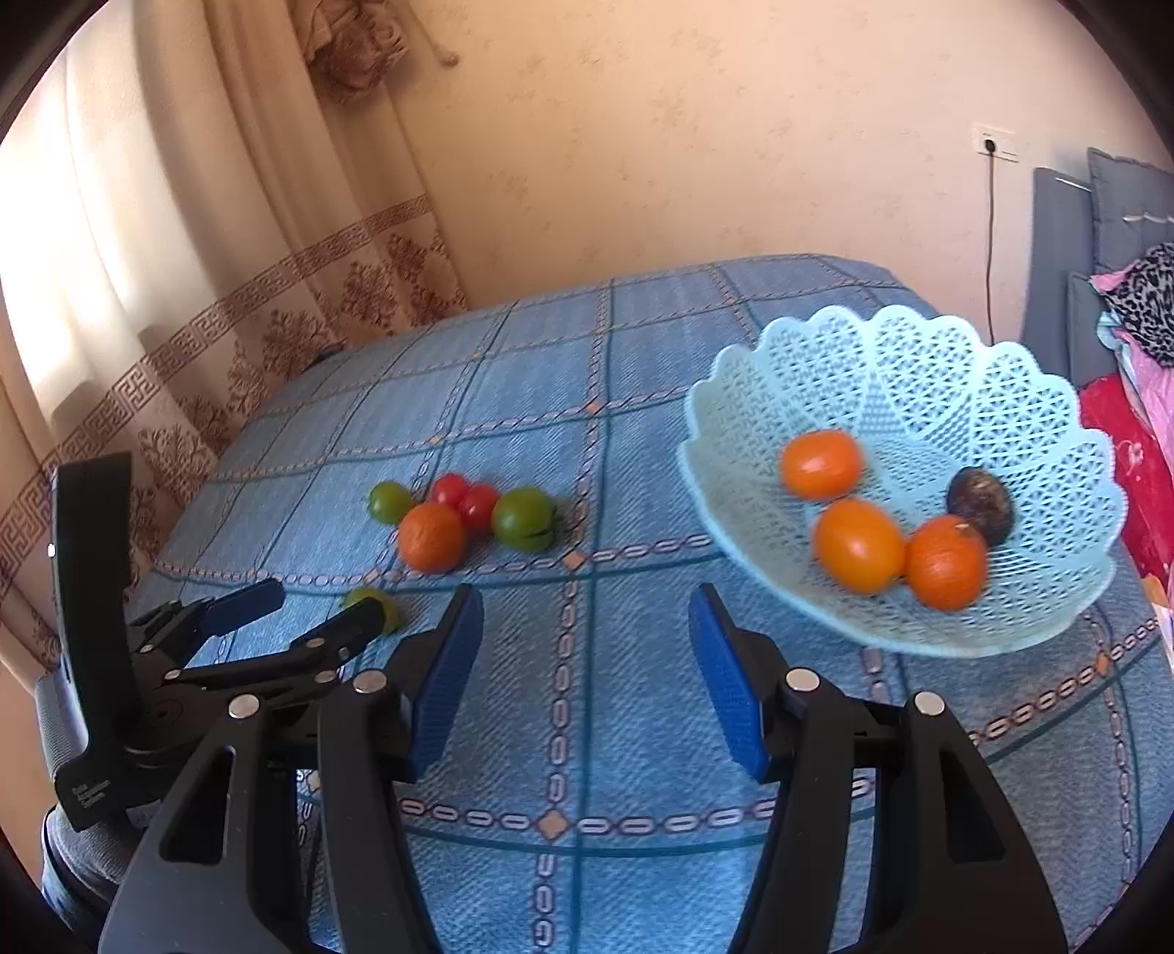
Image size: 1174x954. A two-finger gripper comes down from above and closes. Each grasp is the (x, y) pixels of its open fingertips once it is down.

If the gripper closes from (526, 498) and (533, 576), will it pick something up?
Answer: Yes

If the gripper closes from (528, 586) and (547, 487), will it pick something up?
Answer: Yes

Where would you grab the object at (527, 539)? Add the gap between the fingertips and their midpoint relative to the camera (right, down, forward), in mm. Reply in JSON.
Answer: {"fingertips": [[491, 550], [572, 516]], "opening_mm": 47, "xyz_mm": [-26, 27, 234]}

